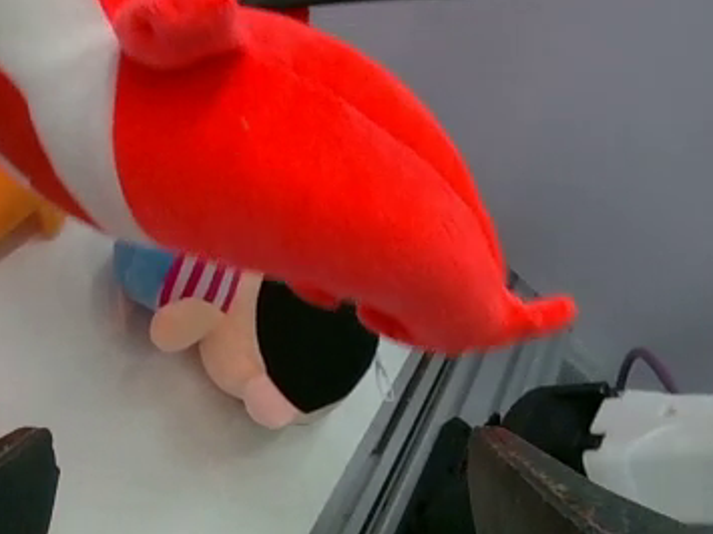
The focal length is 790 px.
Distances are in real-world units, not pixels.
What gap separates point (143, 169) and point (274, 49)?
0.044 meters

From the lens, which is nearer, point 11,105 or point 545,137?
point 11,105

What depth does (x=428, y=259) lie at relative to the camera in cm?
20.2

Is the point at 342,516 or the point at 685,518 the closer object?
the point at 685,518

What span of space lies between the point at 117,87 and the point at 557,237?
565 mm

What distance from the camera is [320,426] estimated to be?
51.2 cm

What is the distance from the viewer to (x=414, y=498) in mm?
512

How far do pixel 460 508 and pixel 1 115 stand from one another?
1.177 ft

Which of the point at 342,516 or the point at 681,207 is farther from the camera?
the point at 681,207

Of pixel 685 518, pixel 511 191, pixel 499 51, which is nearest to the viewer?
pixel 685 518

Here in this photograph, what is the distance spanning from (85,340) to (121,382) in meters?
0.033

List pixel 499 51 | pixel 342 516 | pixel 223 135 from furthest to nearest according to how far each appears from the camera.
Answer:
pixel 499 51, pixel 342 516, pixel 223 135

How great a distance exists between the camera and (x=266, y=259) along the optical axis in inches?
8.20

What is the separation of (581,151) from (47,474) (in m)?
0.589

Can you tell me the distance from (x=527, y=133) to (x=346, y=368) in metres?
0.309

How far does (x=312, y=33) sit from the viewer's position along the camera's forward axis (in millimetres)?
200

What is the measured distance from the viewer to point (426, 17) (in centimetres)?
65.5

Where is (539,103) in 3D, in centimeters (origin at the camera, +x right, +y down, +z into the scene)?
(14.4, -12.9, 65.7)

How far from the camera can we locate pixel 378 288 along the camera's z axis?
0.208 metres

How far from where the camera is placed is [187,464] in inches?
17.24

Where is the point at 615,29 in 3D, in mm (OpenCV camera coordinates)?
(186, -170, 607)

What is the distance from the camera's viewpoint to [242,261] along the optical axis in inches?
8.35

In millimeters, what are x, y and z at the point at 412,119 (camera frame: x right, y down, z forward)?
(13, -36, 202)
